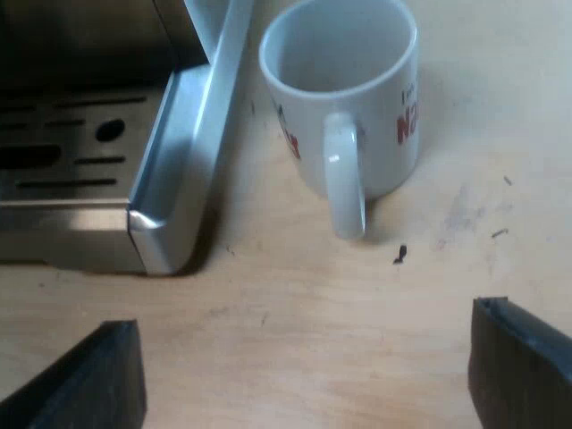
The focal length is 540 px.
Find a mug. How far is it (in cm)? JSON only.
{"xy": [344, 98], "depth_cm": 26.2}
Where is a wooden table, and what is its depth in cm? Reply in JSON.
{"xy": [295, 295], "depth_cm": 31.2}
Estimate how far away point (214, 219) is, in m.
0.352
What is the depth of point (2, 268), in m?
0.364
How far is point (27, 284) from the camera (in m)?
0.353
